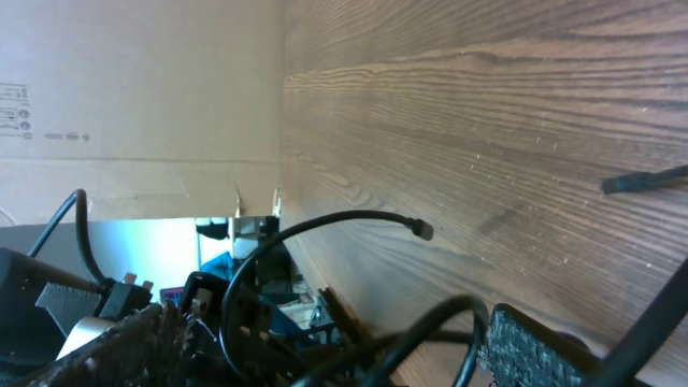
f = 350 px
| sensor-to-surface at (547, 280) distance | 22.2 cm |
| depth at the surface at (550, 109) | 21.6 cm |
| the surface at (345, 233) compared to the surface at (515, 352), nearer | the surface at (515, 352) |
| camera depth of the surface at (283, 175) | 91.7 cm |
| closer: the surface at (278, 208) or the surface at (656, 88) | the surface at (656, 88) |
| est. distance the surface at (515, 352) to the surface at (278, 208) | 91.2 cm |
